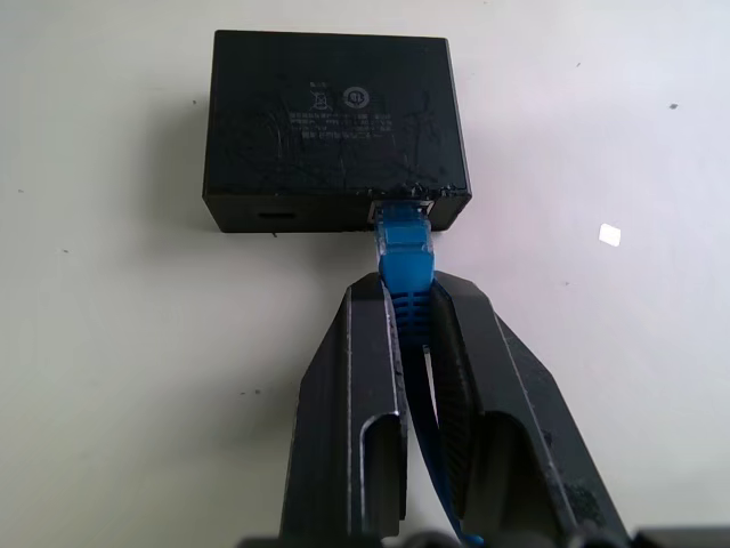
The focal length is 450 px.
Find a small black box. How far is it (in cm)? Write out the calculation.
Location: (331, 126)
Opposite edges: (209, 131), (459, 131)
Span in the image = 459 − 209 = 250 px
True span ≈ 5.3 cm
Depth = focal length × true span / span in the image = 450 × 5.3 / 250 = 9.5 cm
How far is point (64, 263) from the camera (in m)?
0.10
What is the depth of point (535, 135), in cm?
12.7
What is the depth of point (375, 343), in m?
0.07
